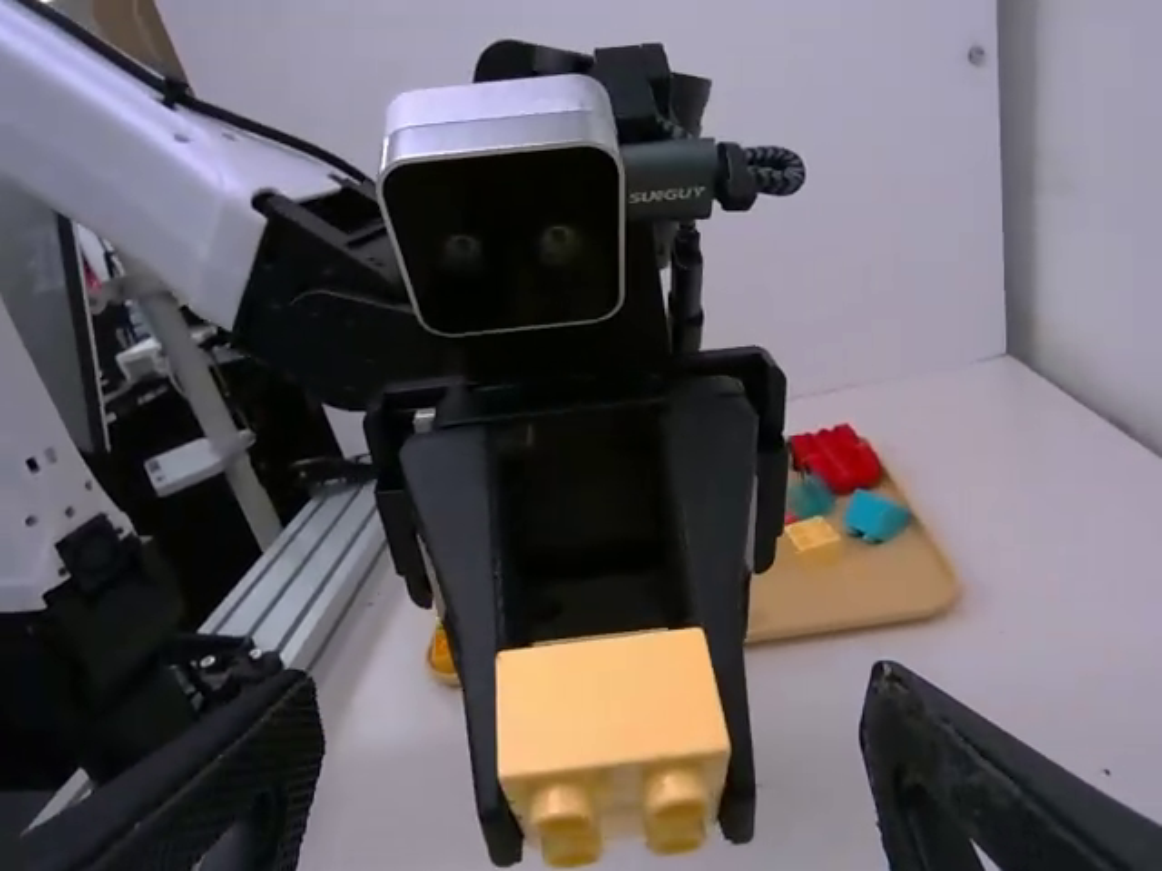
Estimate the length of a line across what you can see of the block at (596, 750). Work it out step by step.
Real span: about 3.1 cm
Endpoints: (498, 762), (727, 735)
Span in the image = sqrt((727 - 498)^2 + (762 - 735)^2) = 231 px
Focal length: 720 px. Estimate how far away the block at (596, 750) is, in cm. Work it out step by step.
Distance = focal length * real span / span in the image = 720 * 3.1 / 231 = 9.7 cm
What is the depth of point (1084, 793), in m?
0.061
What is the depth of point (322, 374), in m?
0.241
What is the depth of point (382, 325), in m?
0.230
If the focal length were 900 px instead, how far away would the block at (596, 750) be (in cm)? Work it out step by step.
Distance = focal length * real span / span in the image = 900 * 3.1 / 231 = 12.1 cm
